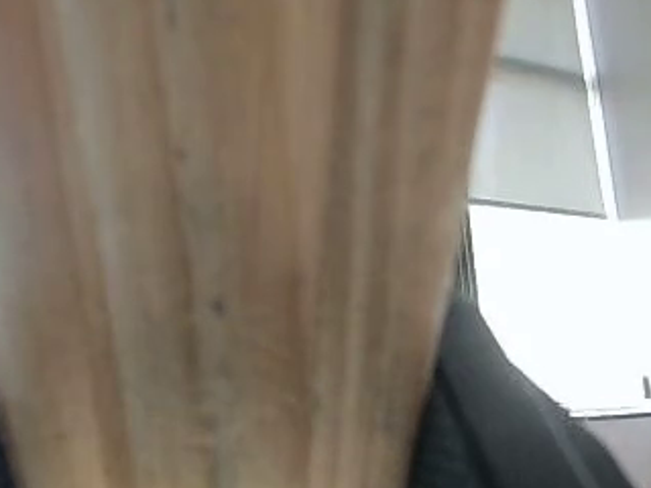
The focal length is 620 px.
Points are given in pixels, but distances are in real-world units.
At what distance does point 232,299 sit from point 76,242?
0.015m

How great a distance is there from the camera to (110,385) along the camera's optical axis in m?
0.059

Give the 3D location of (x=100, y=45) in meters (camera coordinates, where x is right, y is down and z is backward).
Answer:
(-0.018, -0.016, -0.046)

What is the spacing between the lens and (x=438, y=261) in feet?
0.200

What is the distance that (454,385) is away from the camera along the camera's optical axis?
67mm

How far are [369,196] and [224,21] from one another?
0.020 m

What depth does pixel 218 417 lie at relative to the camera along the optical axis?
0.062 metres

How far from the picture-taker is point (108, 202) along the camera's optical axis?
0.172 ft

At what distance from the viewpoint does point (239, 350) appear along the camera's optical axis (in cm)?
6.0

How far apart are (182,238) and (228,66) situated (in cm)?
1.6

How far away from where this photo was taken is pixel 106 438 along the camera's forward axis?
0.062 m

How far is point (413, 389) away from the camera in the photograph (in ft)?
0.218

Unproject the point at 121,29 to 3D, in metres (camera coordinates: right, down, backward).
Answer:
(-0.016, -0.017, -0.046)

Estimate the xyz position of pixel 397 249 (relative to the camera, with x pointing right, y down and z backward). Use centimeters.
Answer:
(0.6, 0.0, -5.9)

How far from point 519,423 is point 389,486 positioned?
0.054 feet

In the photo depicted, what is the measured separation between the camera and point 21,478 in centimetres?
6.4
